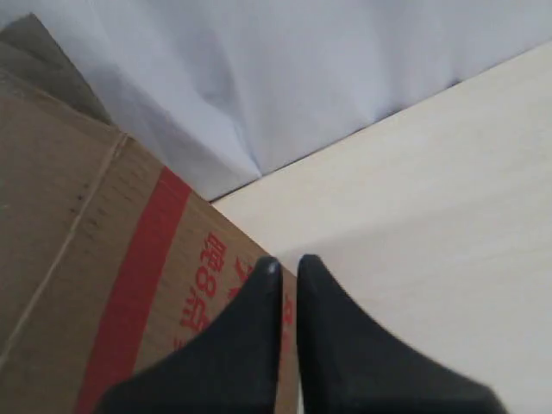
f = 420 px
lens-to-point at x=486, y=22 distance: 13in
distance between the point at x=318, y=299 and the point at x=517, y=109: 12in
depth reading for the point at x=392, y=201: 13in
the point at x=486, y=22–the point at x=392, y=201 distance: 6in
